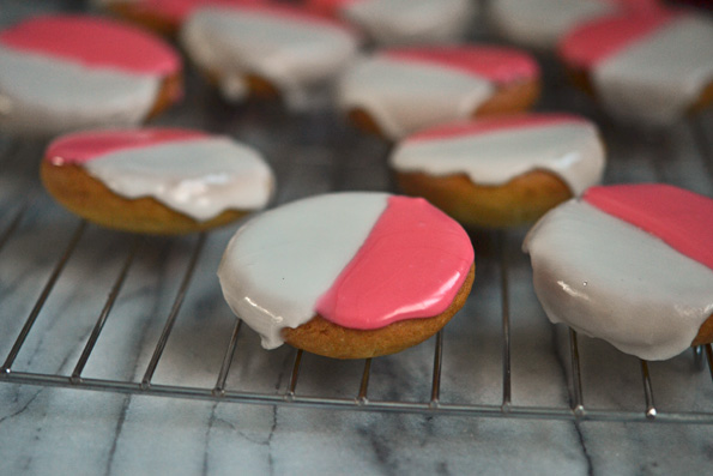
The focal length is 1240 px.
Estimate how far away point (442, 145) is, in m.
0.400
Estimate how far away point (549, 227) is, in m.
0.352
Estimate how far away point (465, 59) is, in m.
0.459
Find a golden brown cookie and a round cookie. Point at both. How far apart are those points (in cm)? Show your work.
Golden brown cookie: at (156, 179), depth ~ 37.7 cm
Round cookie: at (348, 273), depth ~ 33.4 cm
Gap in the image plane ~ 6.5 cm
Depth gap = 37.7 - 33.4 = 4.3 cm
Distance = sqrt(gap in the image plane**2 + depth gap**2) = sqrt(6.5**2 + 4.3**2) = 7.8 cm
